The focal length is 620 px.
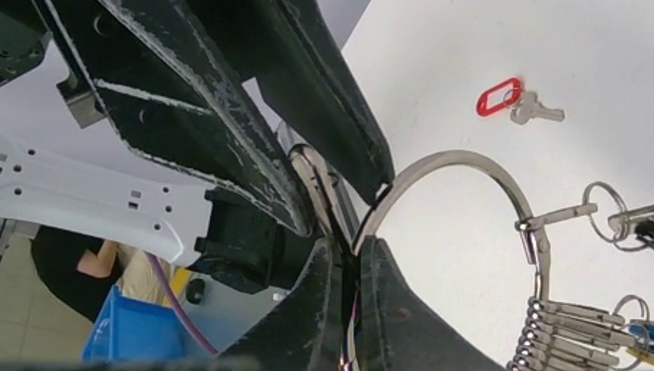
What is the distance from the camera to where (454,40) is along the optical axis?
0.56 metres

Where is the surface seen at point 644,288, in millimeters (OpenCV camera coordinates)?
(173, 56, 328)

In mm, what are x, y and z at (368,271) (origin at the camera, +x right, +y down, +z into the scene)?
(8, 16, 116)

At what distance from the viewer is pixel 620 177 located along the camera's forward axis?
363mm

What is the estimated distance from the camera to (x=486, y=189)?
0.47 metres

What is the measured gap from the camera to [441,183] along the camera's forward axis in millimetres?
518

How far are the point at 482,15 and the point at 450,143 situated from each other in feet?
0.40

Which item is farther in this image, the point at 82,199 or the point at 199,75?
the point at 82,199

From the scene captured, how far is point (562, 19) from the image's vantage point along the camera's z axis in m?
0.45

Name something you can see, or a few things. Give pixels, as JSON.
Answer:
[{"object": "keyring", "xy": [454, 160]}]

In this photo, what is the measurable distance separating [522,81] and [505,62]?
1.22 inches

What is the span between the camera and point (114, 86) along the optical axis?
0.581 feet

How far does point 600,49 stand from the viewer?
407 millimetres

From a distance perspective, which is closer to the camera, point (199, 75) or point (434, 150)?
point (199, 75)

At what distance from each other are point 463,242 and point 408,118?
0.17 m

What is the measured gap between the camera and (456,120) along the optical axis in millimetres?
528

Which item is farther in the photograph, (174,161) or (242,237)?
(242,237)

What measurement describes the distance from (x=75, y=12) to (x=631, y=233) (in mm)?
309
